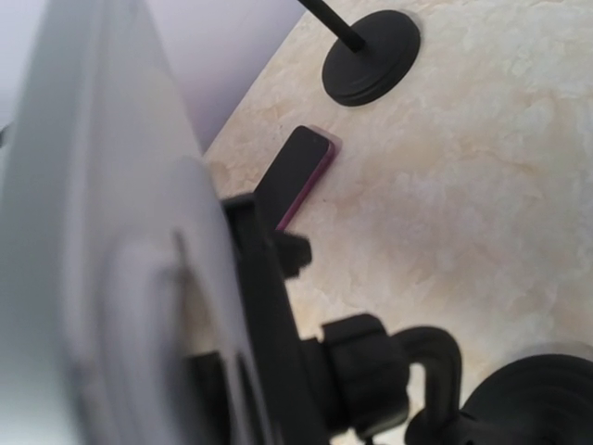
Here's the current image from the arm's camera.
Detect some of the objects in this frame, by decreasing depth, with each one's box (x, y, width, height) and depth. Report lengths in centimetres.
1. black smartphone: [255, 126, 81, 104]; 46.0 cm
2. black round stand: [322, 10, 99, 97]; 43.1 cm
3. black round stand: [462, 355, 131, 90]; 23.3 cm

